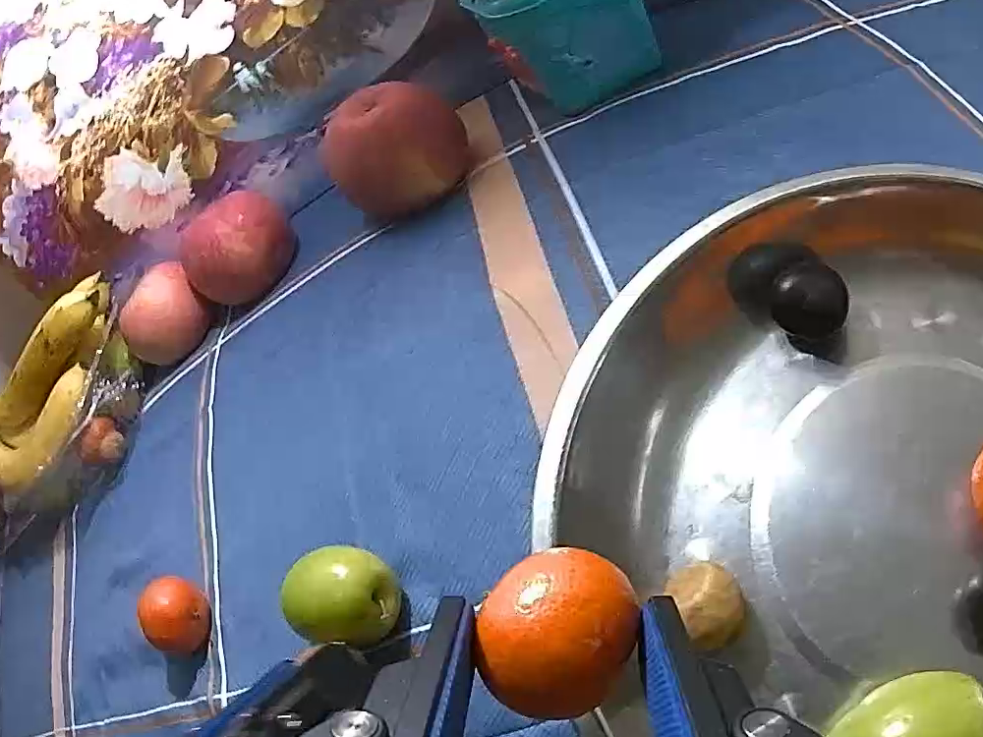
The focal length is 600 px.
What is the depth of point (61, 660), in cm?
32.2
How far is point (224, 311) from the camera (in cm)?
36.1
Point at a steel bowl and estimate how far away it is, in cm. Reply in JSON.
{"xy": [698, 437], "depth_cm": 19.7}
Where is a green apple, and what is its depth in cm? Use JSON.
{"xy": [337, 593], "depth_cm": 19.6}
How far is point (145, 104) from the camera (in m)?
0.276
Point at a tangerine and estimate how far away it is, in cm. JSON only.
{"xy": [561, 619], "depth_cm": 10.9}
